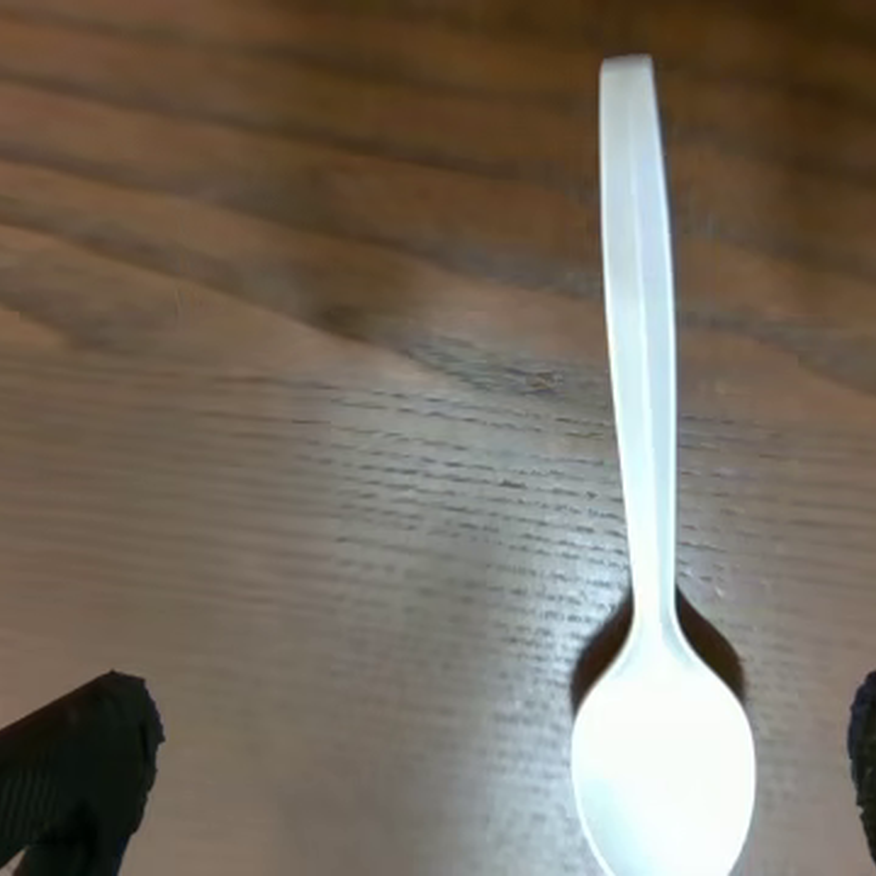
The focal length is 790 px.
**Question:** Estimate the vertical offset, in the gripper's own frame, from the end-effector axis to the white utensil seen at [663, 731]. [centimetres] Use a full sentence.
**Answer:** In the gripper's own frame, the vertical correction needed to align with the white utensil seen at [663, 731] is 4.9cm down.

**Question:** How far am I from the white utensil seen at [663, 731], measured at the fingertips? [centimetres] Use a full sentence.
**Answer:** Measured at the fingertips, my distance to the white utensil seen at [663, 731] is 7.6cm.

